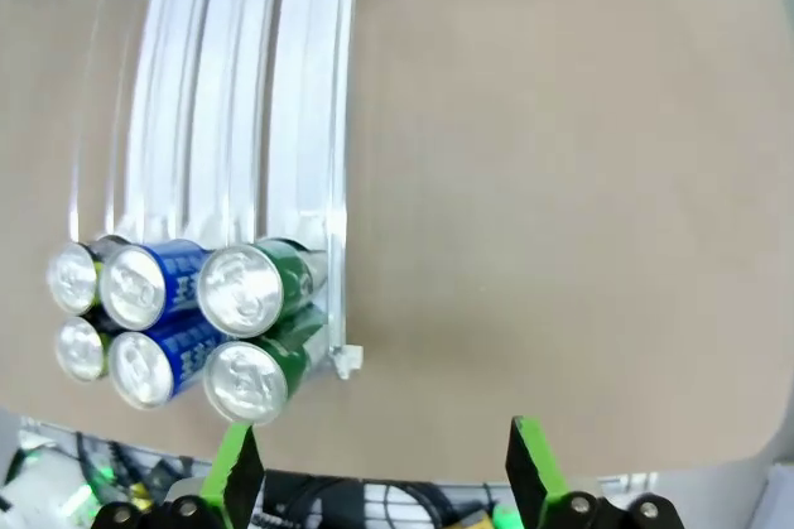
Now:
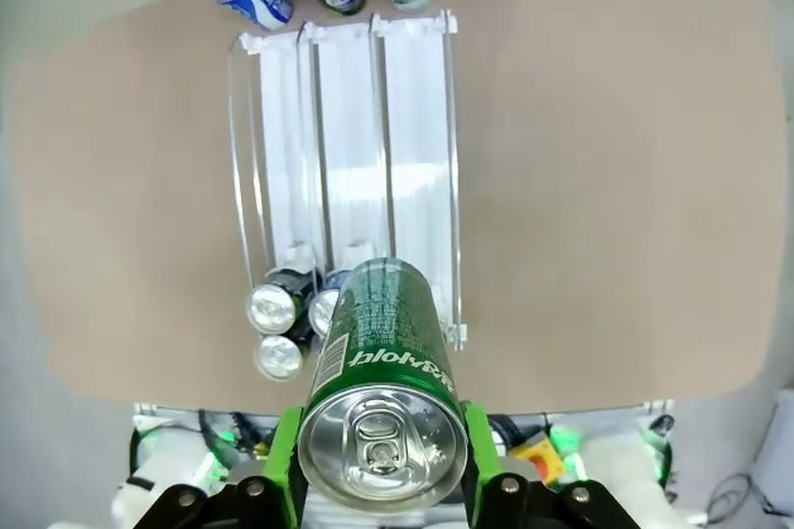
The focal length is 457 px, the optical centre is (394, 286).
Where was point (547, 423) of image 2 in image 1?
[490, 500]
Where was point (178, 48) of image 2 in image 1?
out of view
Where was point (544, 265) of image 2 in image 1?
[476, 266]
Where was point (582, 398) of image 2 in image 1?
hidden
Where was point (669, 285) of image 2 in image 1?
[661, 308]
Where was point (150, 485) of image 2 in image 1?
[7, 506]
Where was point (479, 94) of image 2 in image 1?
[394, 31]
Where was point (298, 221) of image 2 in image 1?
[156, 187]
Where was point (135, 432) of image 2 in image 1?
[19, 449]
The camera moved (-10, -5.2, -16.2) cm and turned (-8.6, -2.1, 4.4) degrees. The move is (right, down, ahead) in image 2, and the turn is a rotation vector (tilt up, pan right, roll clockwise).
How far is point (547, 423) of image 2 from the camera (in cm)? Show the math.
Match in image 1: (490, 500)
Lens distortion: too large to triangulate
Depth by eye ~ 74.2 cm
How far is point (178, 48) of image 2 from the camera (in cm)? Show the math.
Match in image 1: out of view, so can't triangulate
Depth by eye ~ 48.5 cm
